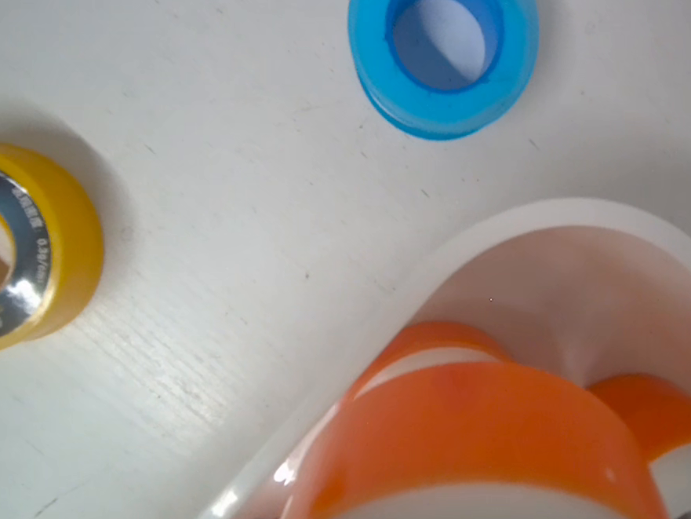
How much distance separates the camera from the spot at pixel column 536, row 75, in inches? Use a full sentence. Seen from the camera, the spot at pixel column 536, row 75 lies at a depth of 6.5 inches.
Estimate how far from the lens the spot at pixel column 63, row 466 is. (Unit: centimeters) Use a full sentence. In camera coordinates, the spot at pixel column 63, row 466 has a depth of 19.3 centimeters.
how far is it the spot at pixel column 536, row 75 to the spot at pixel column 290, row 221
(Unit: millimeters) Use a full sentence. A string stretched from the spot at pixel column 536, row 75 to the spot at pixel column 290, row 221 would measure 93 millimeters.
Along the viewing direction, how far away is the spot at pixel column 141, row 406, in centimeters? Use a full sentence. The spot at pixel column 141, row 406 lies at roughly 18.9 centimeters from the camera.
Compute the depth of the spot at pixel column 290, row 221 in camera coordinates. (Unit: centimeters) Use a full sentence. The z-distance from the camera to the spot at pixel column 290, row 221 is 17.8 centimeters.
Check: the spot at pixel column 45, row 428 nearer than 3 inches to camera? no
